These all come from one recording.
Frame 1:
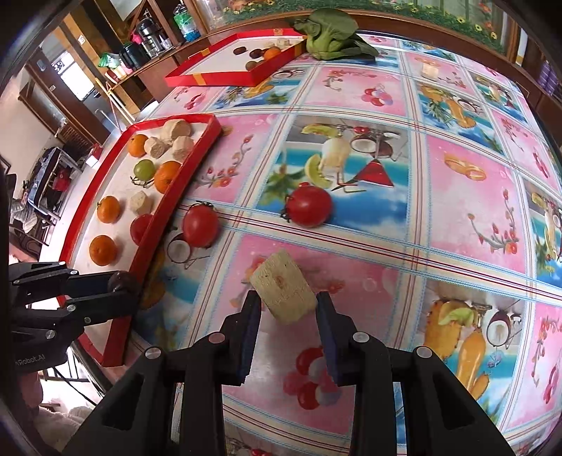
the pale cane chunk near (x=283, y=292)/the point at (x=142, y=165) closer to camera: the pale cane chunk near (x=283, y=292)
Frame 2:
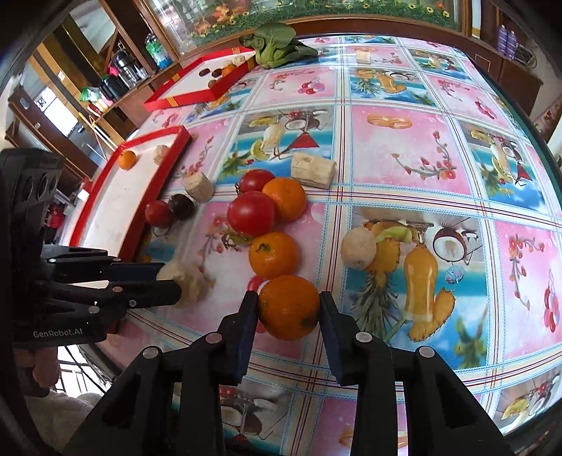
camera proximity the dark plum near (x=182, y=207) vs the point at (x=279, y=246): the point at (x=279, y=246)
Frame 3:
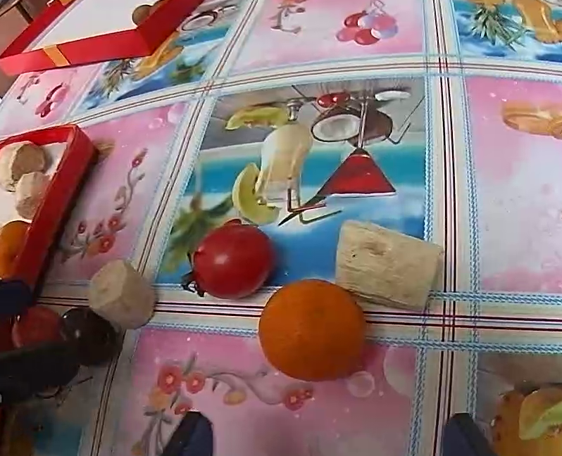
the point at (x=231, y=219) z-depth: 20.9 centimetres
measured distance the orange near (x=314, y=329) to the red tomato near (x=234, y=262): 4.7 centimetres
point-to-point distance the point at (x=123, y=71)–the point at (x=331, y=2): 17.7 centimetres
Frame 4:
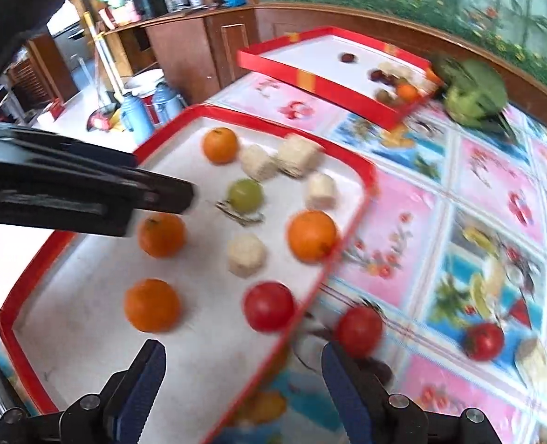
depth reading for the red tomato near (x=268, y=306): 16.0 centimetres
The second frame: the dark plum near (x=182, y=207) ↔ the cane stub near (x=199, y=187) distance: 2.7 centimetres
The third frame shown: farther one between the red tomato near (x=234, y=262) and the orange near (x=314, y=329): the red tomato
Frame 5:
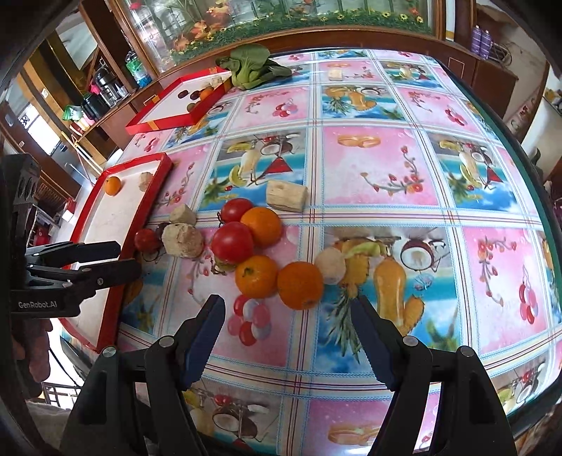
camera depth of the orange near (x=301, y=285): 14.7 centimetres
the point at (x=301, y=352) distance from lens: 15.2 centimetres
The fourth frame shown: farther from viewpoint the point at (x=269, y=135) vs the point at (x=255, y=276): the point at (x=269, y=135)
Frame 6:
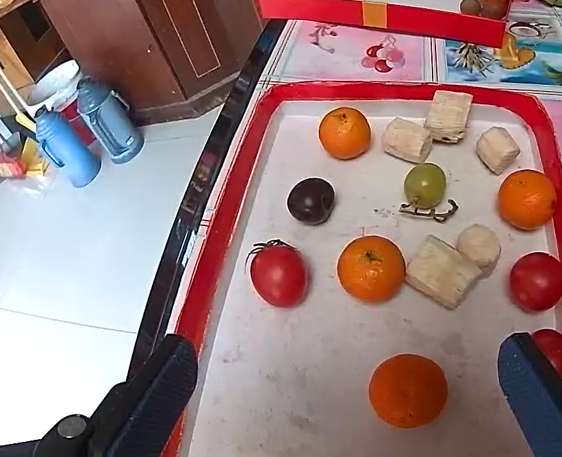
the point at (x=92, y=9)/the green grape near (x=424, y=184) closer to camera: the green grape near (x=424, y=184)
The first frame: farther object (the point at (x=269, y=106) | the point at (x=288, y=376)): the point at (x=269, y=106)
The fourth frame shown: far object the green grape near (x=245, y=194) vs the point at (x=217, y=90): the point at (x=217, y=90)
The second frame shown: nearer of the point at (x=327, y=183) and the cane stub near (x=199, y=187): the point at (x=327, y=183)
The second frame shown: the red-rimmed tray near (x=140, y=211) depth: 21.0 centimetres
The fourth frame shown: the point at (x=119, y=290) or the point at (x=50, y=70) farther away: the point at (x=50, y=70)
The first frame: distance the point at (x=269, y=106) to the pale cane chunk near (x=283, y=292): 23.8 centimetres
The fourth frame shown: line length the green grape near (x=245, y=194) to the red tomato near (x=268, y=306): 9.2 centimetres
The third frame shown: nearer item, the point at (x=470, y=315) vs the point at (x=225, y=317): the point at (x=470, y=315)
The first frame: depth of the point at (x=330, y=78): 24.1 centimetres
